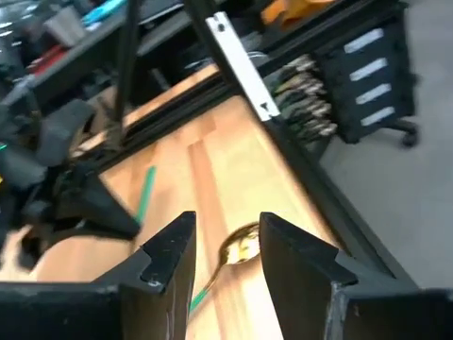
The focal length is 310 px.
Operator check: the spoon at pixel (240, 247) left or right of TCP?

Right

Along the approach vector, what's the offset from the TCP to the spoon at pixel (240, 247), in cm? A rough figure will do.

11 centimeters

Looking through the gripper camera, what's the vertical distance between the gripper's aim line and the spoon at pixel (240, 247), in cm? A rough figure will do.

8 centimeters down

